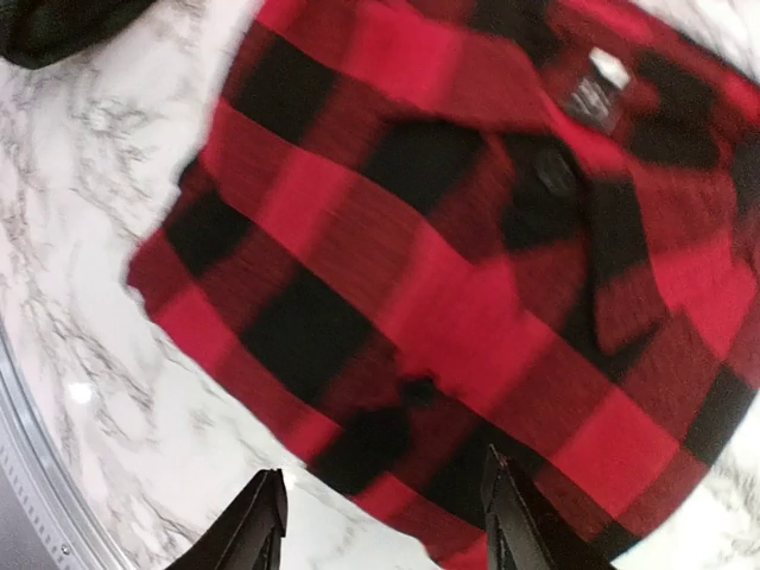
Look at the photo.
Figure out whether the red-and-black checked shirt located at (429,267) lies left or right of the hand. right
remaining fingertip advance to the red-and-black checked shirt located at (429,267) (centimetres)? around 5.4 centimetres
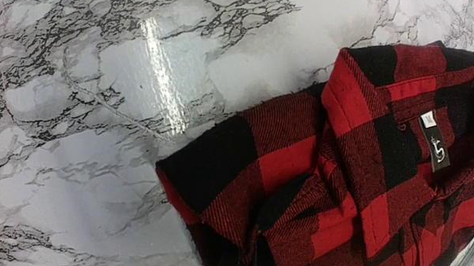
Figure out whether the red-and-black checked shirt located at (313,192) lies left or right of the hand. right
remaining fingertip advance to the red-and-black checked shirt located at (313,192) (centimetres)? around 2.1 centimetres
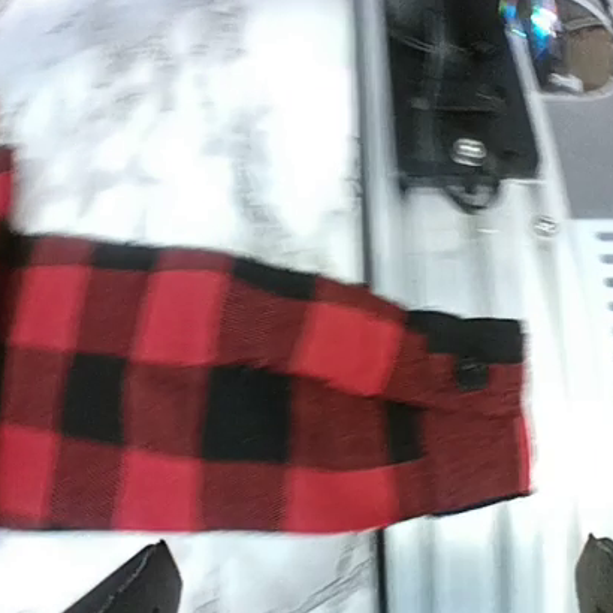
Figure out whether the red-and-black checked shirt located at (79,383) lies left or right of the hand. left
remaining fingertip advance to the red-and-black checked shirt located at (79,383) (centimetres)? around 10.2 centimetres
